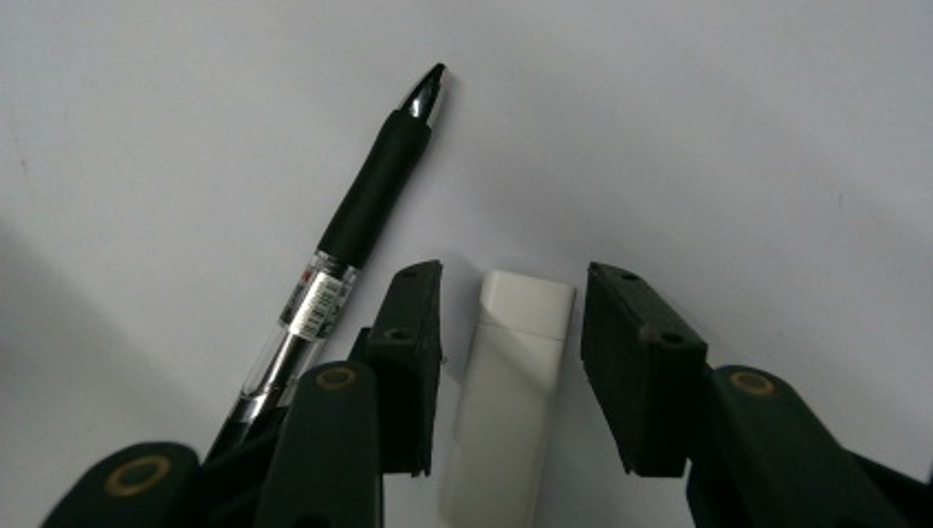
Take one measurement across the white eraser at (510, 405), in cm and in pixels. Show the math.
Physical size ≈ 1.8 cm
Edges: (461, 396), (550, 413)
Size in pixels = √((550 − 461)² + (413 − 396)²) = 91 px
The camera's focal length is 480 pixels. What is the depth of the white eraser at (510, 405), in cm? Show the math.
Depth = focal length × physical size / size in pixels = 480 × 1.8 / 91 = 9.5 cm
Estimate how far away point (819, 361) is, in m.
0.115
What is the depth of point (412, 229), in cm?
12.0
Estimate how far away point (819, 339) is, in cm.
11.5
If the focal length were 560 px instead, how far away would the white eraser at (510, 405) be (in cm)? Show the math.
Depth = focal length × physical size / size in pixels = 560 × 1.8 / 91 = 11.1 cm
